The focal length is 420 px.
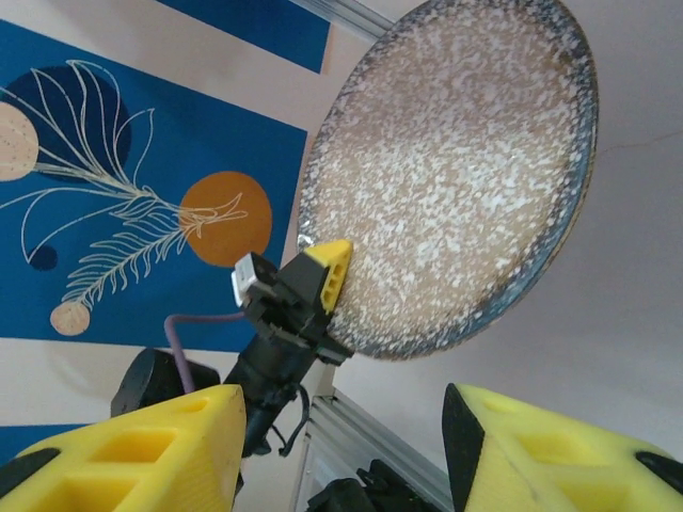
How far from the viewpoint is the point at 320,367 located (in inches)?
32.66

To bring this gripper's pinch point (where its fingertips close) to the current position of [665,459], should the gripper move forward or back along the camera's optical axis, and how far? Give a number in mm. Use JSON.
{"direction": "back", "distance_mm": 32}

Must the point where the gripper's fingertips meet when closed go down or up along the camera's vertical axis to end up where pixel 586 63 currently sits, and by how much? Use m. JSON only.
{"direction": "up", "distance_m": 0.135}

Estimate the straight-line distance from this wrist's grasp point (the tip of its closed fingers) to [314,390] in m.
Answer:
0.77

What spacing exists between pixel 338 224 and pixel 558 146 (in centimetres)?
19.5

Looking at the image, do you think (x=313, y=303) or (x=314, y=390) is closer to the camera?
(x=313, y=303)

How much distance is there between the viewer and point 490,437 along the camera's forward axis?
0.221ft

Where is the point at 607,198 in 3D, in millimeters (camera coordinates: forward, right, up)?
(419, 271, 58)

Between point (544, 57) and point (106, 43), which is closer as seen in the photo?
point (544, 57)

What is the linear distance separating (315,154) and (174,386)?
24.5 cm

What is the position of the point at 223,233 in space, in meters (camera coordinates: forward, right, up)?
(0.703, -0.194, 0.039)

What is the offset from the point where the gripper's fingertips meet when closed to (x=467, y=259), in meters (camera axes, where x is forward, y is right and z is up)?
(0.175, 0.081, 0.031)

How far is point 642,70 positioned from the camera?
0.41m

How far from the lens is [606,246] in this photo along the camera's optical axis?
41.2 cm

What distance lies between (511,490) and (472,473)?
17mm

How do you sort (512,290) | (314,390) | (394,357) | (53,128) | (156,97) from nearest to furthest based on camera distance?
(512,290)
(394,357)
(53,128)
(156,97)
(314,390)

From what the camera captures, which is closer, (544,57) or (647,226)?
(544,57)

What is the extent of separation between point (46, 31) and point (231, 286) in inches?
17.34

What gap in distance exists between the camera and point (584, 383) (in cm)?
40.7

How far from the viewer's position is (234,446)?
87mm

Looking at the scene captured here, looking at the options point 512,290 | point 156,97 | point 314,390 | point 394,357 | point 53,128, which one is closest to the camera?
point 512,290

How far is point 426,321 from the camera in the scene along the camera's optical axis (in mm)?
282

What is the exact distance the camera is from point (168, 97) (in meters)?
0.64

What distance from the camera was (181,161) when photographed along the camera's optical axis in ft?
2.17

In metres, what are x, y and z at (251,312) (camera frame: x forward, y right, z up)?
(0.340, -0.071, -0.045)

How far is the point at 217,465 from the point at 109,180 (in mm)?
640

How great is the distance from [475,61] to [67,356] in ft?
2.13
